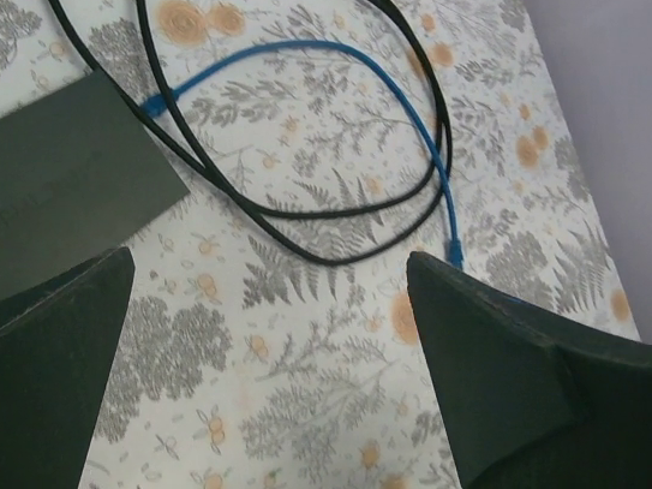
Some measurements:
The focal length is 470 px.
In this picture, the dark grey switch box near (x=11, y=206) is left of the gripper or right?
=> Left
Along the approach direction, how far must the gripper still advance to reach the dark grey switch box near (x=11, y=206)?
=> 8.3 cm
